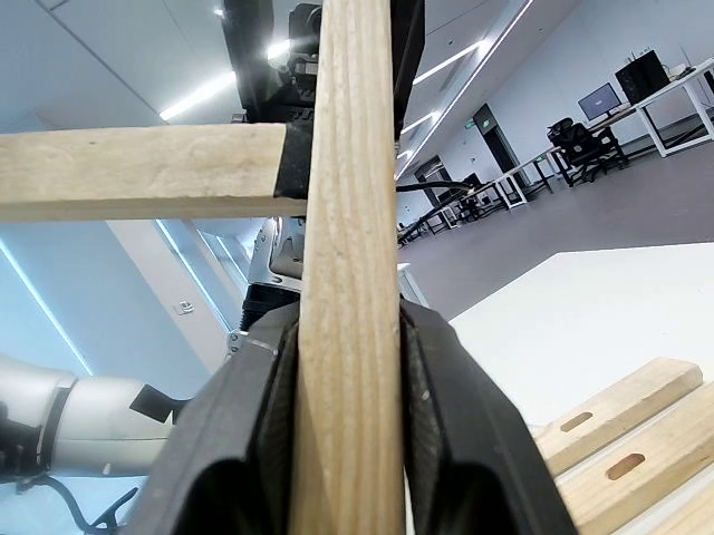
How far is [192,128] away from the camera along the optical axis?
11.1 cm

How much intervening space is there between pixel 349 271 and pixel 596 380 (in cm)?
39.2

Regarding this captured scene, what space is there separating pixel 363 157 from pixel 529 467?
0.265 feet

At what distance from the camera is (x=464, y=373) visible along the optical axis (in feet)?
0.21

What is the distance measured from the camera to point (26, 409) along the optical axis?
0.25m

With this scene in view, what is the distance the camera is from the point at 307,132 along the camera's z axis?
0.11 metres

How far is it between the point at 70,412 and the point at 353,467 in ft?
0.98

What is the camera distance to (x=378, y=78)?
0.10 metres

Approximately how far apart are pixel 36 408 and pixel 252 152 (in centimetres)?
28.3

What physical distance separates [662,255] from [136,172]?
68.3cm

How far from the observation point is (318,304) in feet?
0.26

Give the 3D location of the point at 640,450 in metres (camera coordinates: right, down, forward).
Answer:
(0.209, 0.121, 0.246)

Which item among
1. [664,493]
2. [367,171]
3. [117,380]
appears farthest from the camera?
[117,380]

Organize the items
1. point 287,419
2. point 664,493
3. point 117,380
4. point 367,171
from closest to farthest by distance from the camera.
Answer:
point 287,419 → point 367,171 → point 664,493 → point 117,380

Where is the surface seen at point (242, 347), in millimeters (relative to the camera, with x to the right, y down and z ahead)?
(-23, 12, 69)

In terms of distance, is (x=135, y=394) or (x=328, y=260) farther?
(x=135, y=394)

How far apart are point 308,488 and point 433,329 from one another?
4.1 cm

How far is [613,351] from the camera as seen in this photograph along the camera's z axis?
0.39 meters

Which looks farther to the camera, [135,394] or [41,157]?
[135,394]

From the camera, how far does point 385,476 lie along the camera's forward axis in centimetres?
6.6

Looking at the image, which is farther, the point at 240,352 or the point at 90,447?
the point at 90,447

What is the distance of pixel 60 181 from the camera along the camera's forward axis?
10.8cm

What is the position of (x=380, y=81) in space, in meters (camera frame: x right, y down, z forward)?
(0.008, -0.062, 0.103)
